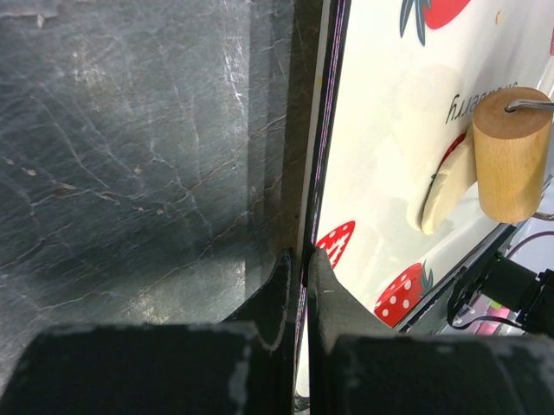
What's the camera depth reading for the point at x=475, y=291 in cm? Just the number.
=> 48.6
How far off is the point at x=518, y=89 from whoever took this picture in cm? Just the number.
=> 21.1
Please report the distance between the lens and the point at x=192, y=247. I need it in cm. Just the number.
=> 12.0
